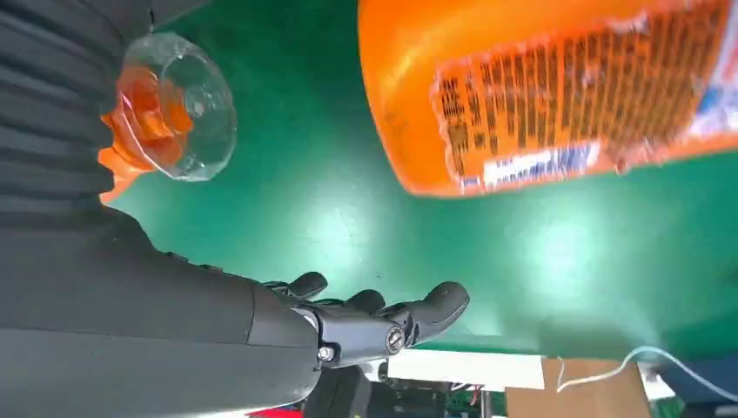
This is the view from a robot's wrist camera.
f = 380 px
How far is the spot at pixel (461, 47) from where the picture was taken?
3.6 inches
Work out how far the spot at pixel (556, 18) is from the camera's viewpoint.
3.3 inches
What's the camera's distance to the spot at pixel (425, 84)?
3.9 inches
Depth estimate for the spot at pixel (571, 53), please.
3.5 inches
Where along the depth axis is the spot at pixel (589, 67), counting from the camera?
3.5 inches
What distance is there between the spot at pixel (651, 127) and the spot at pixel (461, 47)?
2.2 inches
